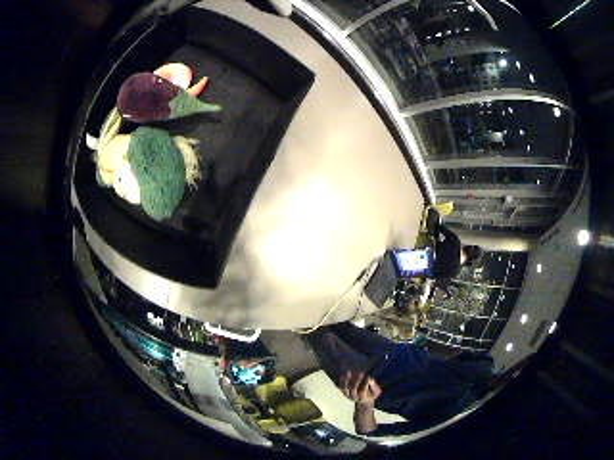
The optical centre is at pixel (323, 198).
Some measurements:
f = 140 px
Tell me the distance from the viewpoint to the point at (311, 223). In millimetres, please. About 407 mm.
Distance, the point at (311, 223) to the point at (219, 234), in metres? About 0.239 m.
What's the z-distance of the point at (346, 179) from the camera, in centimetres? About 49.2 cm.
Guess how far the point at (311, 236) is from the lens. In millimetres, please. About 407 mm.
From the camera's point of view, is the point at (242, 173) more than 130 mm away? Yes.
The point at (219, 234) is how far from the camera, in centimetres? About 24.2 cm.
